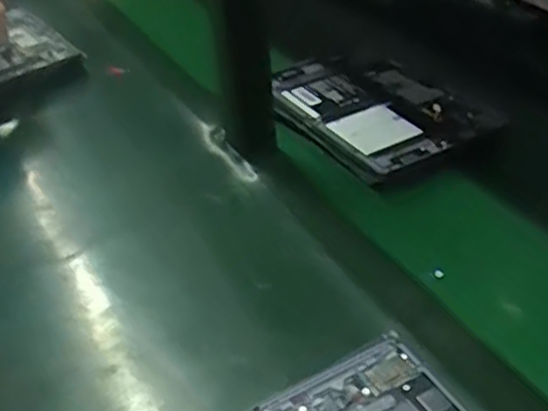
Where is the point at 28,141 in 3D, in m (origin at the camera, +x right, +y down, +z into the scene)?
(-0.301, -0.079, 0.853)

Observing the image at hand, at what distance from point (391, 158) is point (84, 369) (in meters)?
0.334

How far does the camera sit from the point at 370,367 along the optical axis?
0.442m

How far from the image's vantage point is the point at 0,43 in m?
0.940

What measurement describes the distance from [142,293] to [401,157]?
0.887 feet

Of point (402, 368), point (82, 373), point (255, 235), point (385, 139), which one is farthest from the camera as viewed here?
point (385, 139)

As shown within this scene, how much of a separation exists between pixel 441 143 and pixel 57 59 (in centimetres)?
54.2

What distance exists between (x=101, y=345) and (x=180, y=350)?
5.9 centimetres

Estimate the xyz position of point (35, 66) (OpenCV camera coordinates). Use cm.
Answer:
(-31.8, -18.5, 92.6)

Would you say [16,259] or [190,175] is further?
[190,175]

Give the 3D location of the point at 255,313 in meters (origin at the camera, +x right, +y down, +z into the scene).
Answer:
(-0.014, 0.085, 0.541)

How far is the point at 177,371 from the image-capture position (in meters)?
0.498

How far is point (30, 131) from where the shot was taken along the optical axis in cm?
89.2

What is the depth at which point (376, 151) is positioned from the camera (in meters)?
0.666

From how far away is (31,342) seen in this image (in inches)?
20.66

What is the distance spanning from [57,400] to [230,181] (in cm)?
26.8

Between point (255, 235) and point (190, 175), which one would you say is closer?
point (255, 235)

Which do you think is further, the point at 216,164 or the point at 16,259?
the point at 216,164

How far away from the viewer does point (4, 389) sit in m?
0.493

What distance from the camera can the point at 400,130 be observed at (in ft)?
2.280

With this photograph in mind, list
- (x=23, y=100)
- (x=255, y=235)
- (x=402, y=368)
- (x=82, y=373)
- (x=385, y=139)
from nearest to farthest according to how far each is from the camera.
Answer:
(x=402, y=368) < (x=82, y=373) < (x=255, y=235) < (x=385, y=139) < (x=23, y=100)

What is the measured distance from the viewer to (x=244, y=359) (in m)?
0.507

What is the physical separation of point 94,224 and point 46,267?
73mm
